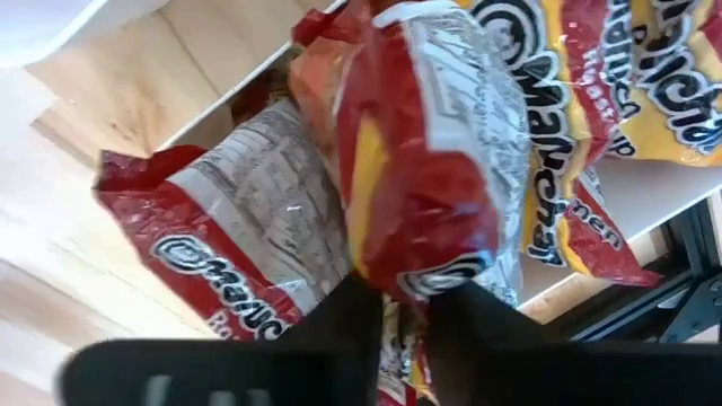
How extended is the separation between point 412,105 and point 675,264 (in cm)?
29.8

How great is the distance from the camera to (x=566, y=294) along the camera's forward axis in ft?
0.933

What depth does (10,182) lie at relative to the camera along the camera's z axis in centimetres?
17.9

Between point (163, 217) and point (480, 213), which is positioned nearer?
point (480, 213)

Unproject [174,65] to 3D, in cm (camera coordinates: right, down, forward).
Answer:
(-8.9, -6.4, 16.6)

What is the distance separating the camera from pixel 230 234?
95 mm

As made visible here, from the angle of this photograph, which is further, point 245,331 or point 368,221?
point 245,331

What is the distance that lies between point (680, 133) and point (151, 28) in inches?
8.18

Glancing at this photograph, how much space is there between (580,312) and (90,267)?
13.60 inches

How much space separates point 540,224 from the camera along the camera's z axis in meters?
0.115

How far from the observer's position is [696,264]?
0.256 meters

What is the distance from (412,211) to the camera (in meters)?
0.067

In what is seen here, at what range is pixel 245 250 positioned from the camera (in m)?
0.098

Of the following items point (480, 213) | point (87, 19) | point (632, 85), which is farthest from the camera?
point (632, 85)

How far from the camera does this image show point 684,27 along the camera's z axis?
0.313 ft

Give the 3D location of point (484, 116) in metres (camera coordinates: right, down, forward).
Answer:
(0.024, -0.018, 0.073)

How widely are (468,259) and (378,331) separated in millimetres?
25
